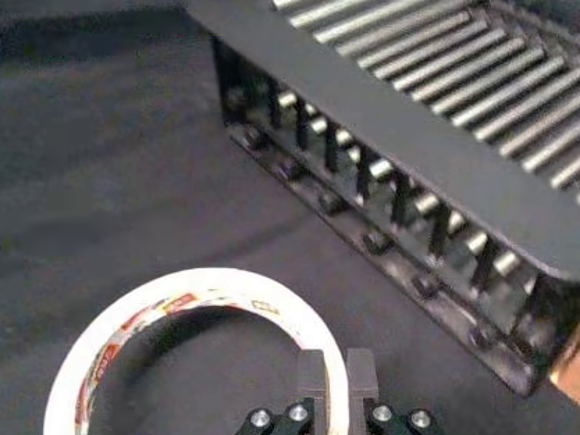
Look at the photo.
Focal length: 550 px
Query: camera to point (96, 153) distance pls
Result: 32.4 centimeters
Query: At what distance from the camera does point (263, 46) appear?
Result: 23.1 centimeters
Query: Estimate the distance that separates point (558, 207) and point (263, 46).
Result: 13.6 centimeters
Query: How far into the scene is point (538, 346), counting from the camera?
Result: 18.9 centimeters
Query: When you look at this photo, can you tell me which of the two, point (558, 207) or point (98, 21), is positioned farther away from the camera that took it?
Result: point (98, 21)
Query: Is point (14, 331) less than 60 centimeters out from the lens? Yes or no?
Result: yes
